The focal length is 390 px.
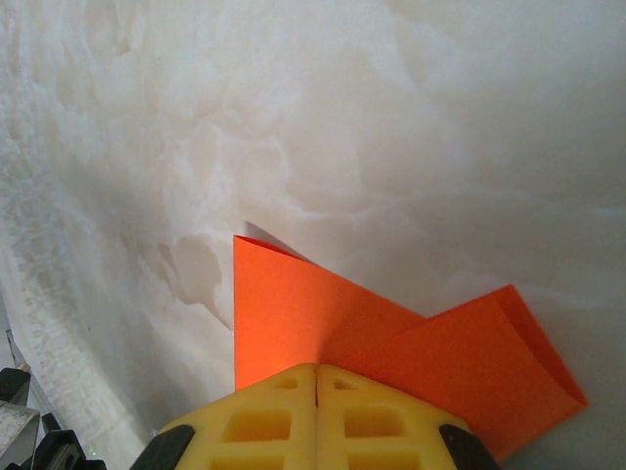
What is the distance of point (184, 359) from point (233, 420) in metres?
0.089

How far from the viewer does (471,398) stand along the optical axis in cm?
6.6

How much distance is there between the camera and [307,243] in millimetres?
86

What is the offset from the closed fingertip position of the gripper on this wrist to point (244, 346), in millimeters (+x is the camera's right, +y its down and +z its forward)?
(-20, -5, 16)

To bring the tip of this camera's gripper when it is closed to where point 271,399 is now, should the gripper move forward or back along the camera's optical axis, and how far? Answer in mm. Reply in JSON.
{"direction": "back", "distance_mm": 20}

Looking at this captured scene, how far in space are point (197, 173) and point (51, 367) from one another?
37.8 centimetres

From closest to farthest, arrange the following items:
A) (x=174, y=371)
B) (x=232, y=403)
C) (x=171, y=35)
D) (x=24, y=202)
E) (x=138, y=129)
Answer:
(x=232, y=403), (x=171, y=35), (x=138, y=129), (x=174, y=371), (x=24, y=202)

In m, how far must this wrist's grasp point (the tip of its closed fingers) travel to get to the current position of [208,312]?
0.049

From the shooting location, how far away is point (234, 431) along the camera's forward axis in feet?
0.226

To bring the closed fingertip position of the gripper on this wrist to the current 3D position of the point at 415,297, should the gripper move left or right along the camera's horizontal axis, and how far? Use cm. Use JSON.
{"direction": "right", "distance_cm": 1.8}

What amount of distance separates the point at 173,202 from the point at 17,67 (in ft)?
0.575

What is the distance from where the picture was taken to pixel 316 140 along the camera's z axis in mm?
78

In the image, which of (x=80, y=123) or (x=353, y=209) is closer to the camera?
(x=353, y=209)

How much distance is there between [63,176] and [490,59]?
21.9 centimetres

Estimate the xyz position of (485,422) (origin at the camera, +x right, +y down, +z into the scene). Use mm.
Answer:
(30, 31, 65)

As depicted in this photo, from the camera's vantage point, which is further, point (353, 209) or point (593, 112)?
point (353, 209)

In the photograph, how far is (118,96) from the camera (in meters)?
0.135

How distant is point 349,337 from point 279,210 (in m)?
0.033

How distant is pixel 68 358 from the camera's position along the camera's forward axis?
0.306m

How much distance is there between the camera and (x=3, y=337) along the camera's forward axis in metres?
0.596

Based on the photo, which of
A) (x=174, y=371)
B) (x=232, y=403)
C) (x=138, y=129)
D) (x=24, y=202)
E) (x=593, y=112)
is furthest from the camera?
(x=24, y=202)

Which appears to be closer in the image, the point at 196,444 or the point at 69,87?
the point at 196,444

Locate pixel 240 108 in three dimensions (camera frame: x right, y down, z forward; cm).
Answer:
(-1.7, -3.1, 9.2)

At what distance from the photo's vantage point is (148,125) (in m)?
0.125

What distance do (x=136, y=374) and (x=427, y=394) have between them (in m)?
0.171

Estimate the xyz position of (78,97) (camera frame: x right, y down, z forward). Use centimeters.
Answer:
(-10.0, -6.0, 16.2)

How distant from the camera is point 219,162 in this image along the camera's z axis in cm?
10.2
